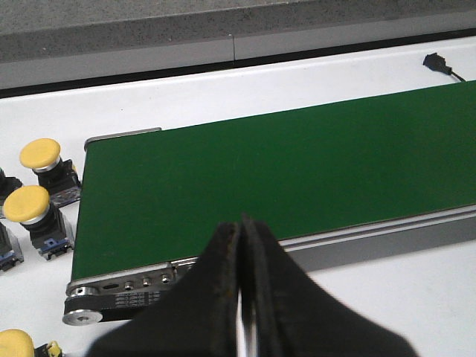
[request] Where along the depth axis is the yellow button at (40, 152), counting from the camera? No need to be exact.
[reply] 36 centimeters.
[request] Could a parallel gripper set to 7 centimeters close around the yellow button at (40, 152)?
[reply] Yes.
